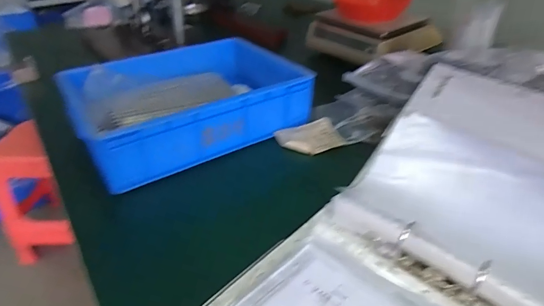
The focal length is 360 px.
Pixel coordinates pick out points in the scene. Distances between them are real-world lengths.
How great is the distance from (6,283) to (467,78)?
145.6 cm

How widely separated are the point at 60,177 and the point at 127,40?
0.727m

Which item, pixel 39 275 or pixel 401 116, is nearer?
pixel 401 116

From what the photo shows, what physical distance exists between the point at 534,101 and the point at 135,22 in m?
0.914

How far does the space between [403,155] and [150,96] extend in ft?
1.622

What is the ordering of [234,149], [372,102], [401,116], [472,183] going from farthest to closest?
[372,102], [234,149], [401,116], [472,183]

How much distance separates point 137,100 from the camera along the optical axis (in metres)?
0.694

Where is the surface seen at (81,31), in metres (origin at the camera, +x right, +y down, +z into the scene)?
(-0.599, -0.383, 1.117)

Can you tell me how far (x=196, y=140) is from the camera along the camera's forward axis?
0.611 metres

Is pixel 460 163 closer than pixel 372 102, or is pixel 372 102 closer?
pixel 460 163

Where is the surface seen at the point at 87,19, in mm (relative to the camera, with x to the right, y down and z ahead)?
(-638, -460, 1227)

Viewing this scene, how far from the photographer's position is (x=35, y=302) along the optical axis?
3.569 feet

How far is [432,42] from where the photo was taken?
3.023ft

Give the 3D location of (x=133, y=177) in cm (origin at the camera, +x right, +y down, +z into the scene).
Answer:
(-22.1, 3.8, 56.4)

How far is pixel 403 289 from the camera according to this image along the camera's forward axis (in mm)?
404

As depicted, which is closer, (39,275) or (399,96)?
(399,96)

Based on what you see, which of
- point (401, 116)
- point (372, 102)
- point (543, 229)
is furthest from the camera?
point (372, 102)

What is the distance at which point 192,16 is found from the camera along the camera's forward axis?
124.3 centimetres

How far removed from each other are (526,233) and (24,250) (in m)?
1.454

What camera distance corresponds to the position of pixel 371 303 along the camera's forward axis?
0.390 metres

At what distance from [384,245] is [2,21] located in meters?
2.205

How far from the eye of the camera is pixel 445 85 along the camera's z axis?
0.610 metres

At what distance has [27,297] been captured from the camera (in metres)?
1.109
